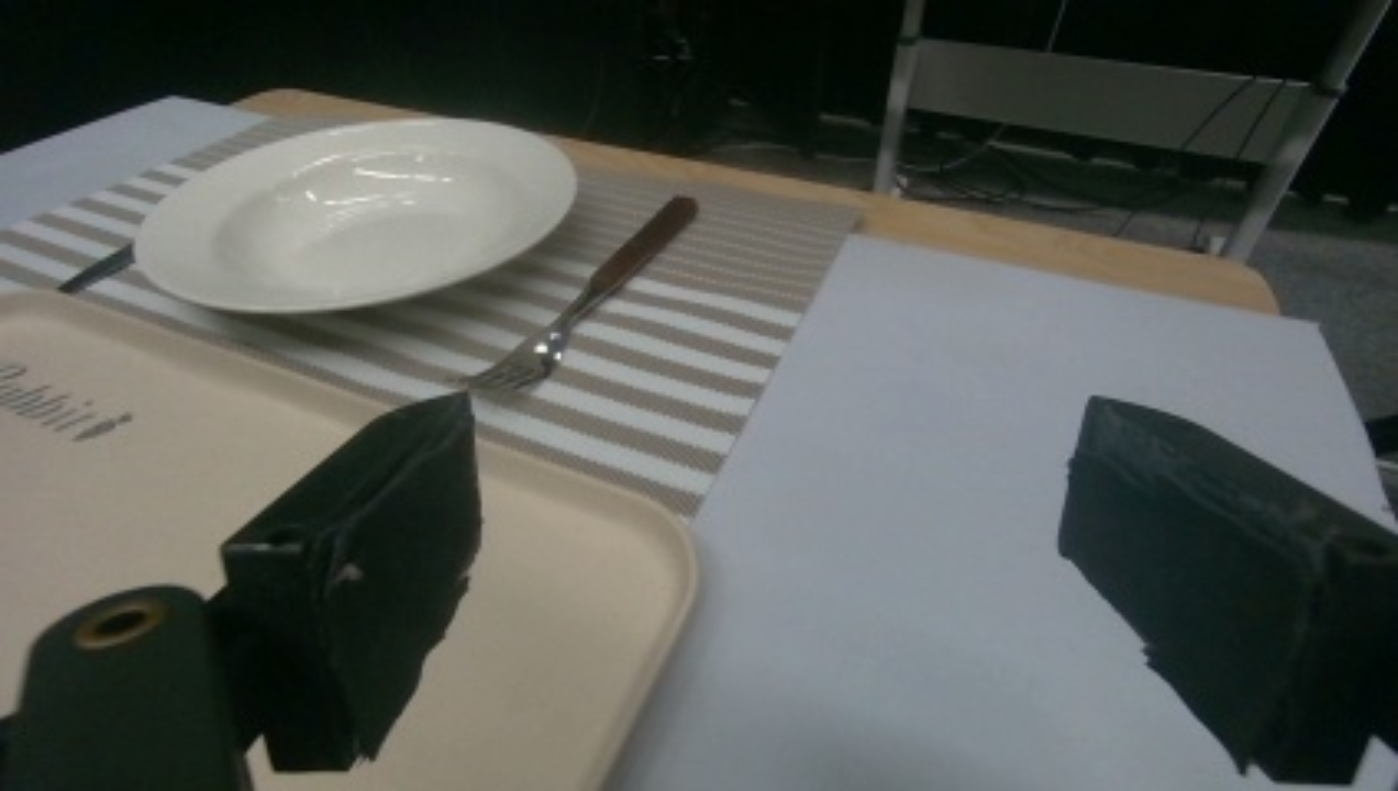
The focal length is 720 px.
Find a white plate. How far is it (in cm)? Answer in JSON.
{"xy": [357, 215], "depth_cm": 41.3}
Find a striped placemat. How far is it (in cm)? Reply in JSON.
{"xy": [638, 413], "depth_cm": 29.7}
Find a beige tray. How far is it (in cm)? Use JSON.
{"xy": [123, 502], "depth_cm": 25.8}
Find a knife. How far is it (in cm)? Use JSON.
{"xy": [100, 271], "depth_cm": 37.7}
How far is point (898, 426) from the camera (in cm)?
29.2
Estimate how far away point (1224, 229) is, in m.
1.68
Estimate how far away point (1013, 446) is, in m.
0.28
